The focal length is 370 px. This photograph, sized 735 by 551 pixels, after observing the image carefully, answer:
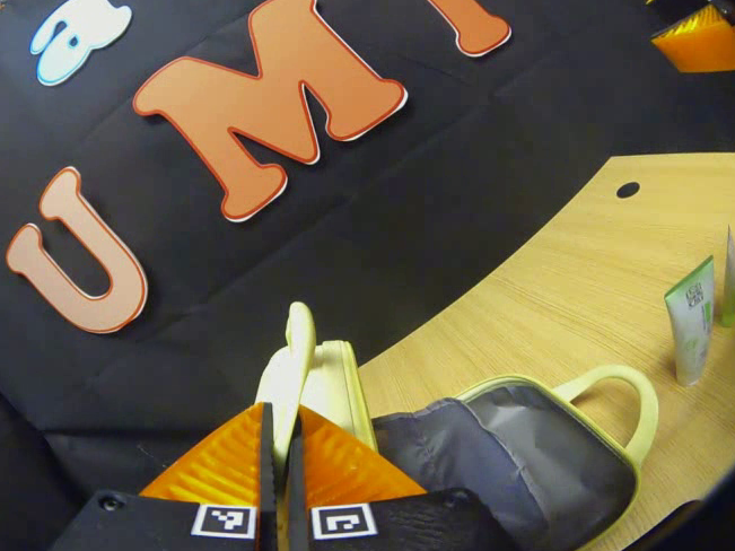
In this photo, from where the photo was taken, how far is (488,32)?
52.6 centimetres

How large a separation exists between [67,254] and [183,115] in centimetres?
37.6

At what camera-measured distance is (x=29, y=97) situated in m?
0.377

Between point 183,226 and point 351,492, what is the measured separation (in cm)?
56.3

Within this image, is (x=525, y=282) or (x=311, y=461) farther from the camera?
(x=525, y=282)

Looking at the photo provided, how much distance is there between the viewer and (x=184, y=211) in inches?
20.70

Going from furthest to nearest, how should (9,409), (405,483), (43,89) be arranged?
(9,409) > (43,89) > (405,483)

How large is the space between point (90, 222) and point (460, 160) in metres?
0.681

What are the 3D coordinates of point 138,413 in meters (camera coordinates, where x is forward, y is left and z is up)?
(0.620, 0.478, -0.368)

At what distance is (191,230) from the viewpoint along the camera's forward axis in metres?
0.539

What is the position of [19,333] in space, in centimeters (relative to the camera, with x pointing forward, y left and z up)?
(50.3, 74.6, -17.8)

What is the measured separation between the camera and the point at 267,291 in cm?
60.5

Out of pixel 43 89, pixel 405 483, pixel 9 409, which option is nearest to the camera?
pixel 405 483

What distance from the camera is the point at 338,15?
1.530ft

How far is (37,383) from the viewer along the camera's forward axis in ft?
1.732

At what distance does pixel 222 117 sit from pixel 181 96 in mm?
88

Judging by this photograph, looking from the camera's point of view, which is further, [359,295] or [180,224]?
[359,295]

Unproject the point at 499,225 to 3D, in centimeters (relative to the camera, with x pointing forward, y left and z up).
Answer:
(66.4, -26.3, 10.3)

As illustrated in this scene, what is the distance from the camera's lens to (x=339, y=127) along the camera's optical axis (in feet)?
1.751

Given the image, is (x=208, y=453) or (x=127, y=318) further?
(x=127, y=318)

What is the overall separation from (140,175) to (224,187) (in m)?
0.153

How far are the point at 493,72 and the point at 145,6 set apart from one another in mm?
688

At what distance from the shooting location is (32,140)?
0.410 metres
